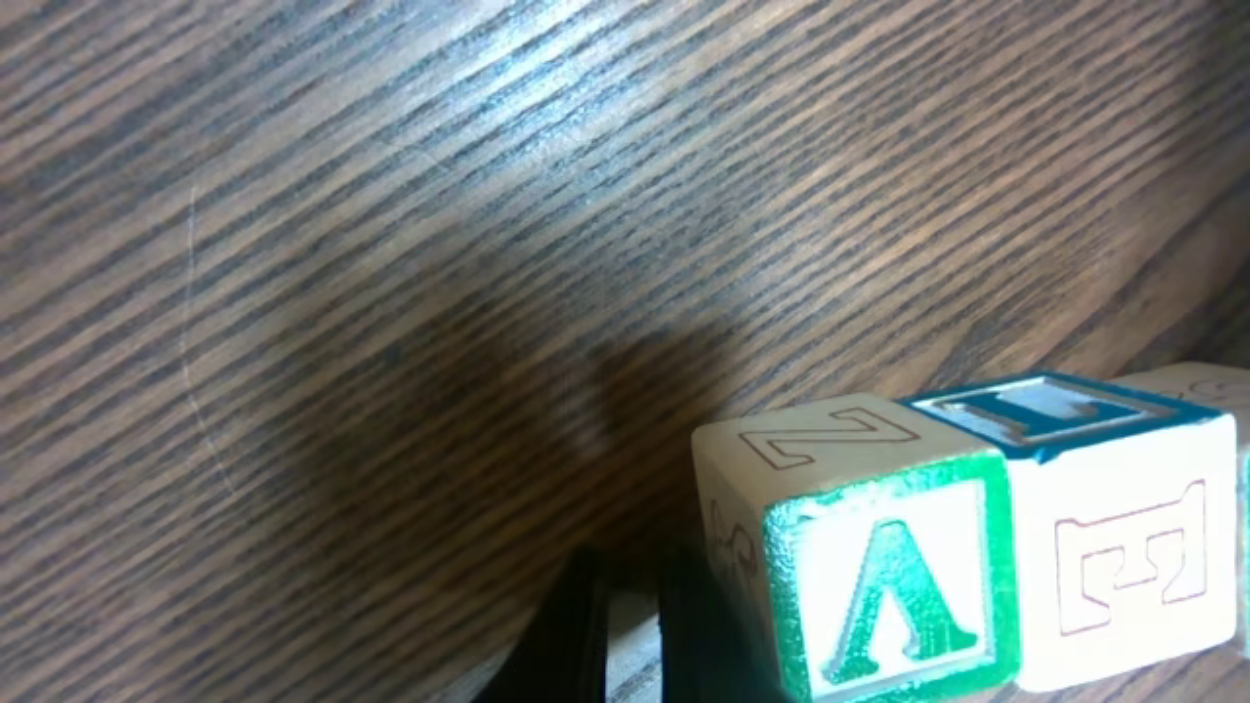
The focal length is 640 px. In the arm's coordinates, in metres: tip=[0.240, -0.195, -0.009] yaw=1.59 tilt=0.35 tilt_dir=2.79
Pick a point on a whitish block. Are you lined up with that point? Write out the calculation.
Whitish block: pixel (1208, 383)
Going straight down, the gripper lands at: (619, 570)
Error right in the image ~ 0.090 m
Error up in the image ~ 0.029 m
Image right, in the arm's axes = (cos(yaw), sin(yaw)) = (cos(1.59), sin(1.59)) = (-0.019, 1.000)
Image up, in the arm's axes = (-sin(yaw), cos(yaw)) = (-1.000, -0.019)
Move = error right * image right + error up * image up = 0.090 * (-0.019, 1.000) + 0.029 * (-1.000, -0.019) = (-0.031, 0.089) m
Target = tip + move = (0.240, -0.195) + (-0.031, 0.089) = (0.209, -0.106) m
Length of the move = sqrt((-0.031)**2 + 0.089**2) = 0.094 m
Lined up (within 0.02 m)? 0.094 >= 0.02, so no
